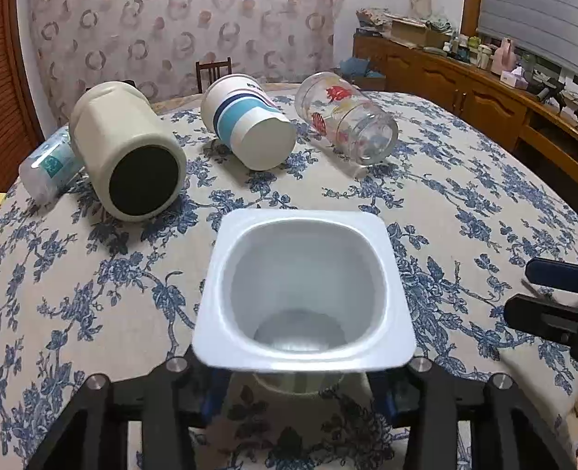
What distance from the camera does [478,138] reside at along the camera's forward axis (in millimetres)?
317

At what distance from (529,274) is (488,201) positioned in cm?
9.4

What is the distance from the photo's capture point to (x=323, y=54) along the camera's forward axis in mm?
1817

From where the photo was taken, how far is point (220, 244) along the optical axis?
9.4cm

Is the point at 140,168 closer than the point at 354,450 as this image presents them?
No

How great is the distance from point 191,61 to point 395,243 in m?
1.998

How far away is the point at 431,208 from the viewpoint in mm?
204

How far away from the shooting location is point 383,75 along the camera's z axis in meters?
1.634

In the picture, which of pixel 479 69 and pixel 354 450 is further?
pixel 479 69

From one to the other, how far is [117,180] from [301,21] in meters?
2.072

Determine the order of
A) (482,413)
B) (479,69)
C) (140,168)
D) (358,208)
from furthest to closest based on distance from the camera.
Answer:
(479,69)
(358,208)
(140,168)
(482,413)

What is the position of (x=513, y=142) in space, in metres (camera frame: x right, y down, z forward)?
(0.974, -0.408, 0.909)

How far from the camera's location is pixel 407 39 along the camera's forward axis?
134.3 centimetres

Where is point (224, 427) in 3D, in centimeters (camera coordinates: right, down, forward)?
(-2.9, 8.2, 10.0)

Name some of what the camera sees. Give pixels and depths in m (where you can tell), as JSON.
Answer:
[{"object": "cream jar", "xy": [127, 151], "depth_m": 0.149}, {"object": "clear bottle", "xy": [48, 165]}, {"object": "pale green plastic yogurt cup", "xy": [303, 290], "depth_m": 0.117}]

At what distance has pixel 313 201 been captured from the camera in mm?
208

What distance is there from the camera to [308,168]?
239 millimetres

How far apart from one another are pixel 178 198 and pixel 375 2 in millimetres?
2372
